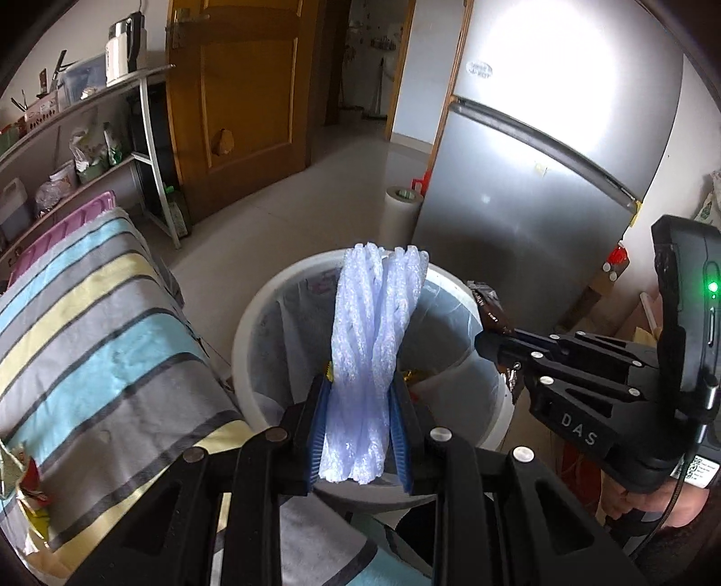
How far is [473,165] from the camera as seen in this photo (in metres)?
0.509

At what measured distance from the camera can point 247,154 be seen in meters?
1.072

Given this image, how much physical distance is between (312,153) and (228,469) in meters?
2.015

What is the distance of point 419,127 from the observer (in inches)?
76.12

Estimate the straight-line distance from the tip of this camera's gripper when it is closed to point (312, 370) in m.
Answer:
0.210

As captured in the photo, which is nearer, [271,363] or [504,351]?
[504,351]

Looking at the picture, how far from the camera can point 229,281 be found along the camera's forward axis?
85.7cm

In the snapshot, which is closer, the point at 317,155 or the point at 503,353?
the point at 503,353

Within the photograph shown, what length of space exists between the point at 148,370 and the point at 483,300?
222mm

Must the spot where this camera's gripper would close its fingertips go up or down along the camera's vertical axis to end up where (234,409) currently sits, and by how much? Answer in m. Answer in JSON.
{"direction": "down", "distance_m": 0.023}

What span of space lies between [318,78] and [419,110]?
98.8 cm

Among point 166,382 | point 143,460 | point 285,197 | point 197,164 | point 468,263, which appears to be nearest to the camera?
point 143,460

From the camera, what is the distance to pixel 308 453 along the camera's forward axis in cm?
7.1

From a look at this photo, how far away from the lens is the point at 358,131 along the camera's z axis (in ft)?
7.447

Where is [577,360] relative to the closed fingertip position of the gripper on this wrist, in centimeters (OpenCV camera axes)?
(13.9, -0.3, 0.1)

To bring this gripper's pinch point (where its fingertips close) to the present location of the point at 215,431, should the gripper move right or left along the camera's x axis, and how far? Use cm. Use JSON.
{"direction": "left", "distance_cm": 7.4}

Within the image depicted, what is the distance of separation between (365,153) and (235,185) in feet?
3.626

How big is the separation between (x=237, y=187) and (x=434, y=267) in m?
1.185

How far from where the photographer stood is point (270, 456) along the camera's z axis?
65 mm

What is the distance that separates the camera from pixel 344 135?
6.941ft

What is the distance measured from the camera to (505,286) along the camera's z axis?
0.642 metres

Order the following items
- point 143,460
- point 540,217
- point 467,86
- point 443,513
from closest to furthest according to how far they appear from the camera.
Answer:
point 443,513, point 143,460, point 467,86, point 540,217

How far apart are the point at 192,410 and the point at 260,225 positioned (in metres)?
1.072

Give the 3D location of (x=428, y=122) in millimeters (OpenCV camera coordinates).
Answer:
(599, -1552, 1860)

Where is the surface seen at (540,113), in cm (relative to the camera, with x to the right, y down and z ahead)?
(35.9, -38.3, 34.7)

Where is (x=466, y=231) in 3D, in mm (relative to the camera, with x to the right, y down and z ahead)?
(271, -191, 626)

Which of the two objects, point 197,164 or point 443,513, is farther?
point 197,164
